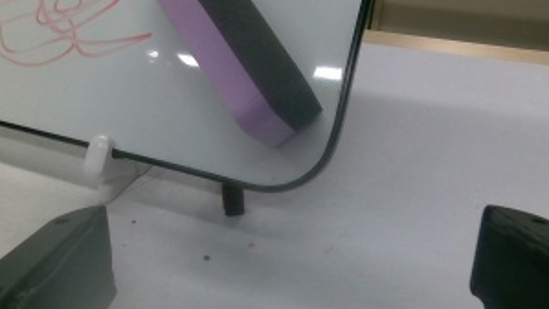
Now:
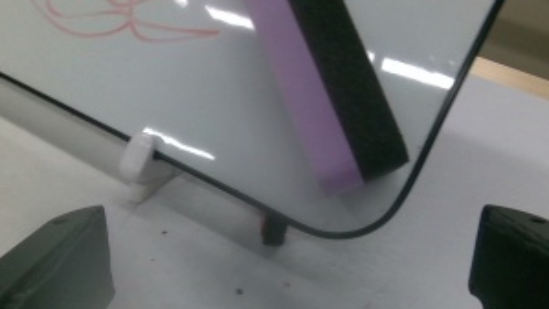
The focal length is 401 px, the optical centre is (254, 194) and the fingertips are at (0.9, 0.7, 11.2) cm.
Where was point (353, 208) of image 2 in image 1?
[292, 160]
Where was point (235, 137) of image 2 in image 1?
[179, 121]
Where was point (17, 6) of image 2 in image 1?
out of view
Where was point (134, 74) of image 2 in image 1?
[85, 87]
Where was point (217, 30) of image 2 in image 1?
[149, 33]
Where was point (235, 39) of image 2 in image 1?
[165, 37]
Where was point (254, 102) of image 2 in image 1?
[189, 87]
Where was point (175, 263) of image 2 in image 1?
[145, 245]
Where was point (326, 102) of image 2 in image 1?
[238, 66]
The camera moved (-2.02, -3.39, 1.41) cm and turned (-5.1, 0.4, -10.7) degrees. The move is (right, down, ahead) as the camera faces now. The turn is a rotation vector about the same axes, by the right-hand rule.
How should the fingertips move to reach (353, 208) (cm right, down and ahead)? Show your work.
Same point in image 1: (292, 160)
Lens distortion: small
With the camera's turn undone = (292, 160) rotated by (5.1, -0.4, 10.7) degrees = (299, 131)
Parallax in y = 131 − 208 = -77 px
Pixels from centre = 131 − 194 = -63 px
Depth = (focal length × move down − pixels from centre × move ahead) / parallax = (401 × (-3.39) − (-63) × 1.41) / (-77) = (-1359.39 − (-88.83)) / (-77) = -1270.56 / (-77) = 16.5 cm
Right of the camera = (x − centre x) × depth / focal length = (353 − 254) × 16.5 / 401 = 4.1 cm
Down from the camera = (y − centre y) × depth / focal length = (208 − 194) × 16.5 / 401 = 0.6 cm
From the fingertips = (right, down, depth) − fingertips = (4.1, 0.6, 16.5) − (0.9, 0.7, 11.2) = (3.2, -0.1, 5.3) cm
Would the fingertips close on that exact spot? no
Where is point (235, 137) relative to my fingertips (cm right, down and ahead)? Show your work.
Same point in image 1: (179, 121)
Lens distortion: small
With the camera's turn undone = (179, 121) rotated by (5.1, -0.4, 10.7) degrees = (193, 70)
Parallax in y = 70 − 137 = -67 px
Pixels from centre = 70 − 194 = -124 px
Depth = (focal length × move down − pixels from centre × move ahead) / parallax = (401 × (-3.39) − (-124) × 1.41) / (-67) = (-1359.39 − (-174.84)) / (-67) = -1184.55 / (-67) = 17.7 cm
Right of the camera = (x − centre x) × depth / focal length = (235 − 254) × 17.7 / 401 = -0.8 cm
Down from the camera = (y − centre y) × depth / focal length = (137 − 194) × 17.7 / 401 = -2.5 cm
From the fingertips = (right, down, depth) − fingertips = (-0.8, -2.5, 17.7) − (0.9, 0.7, 11.2) = (-1.7, -3.2, 6.5) cm
Would the fingertips close on that exact spot? no
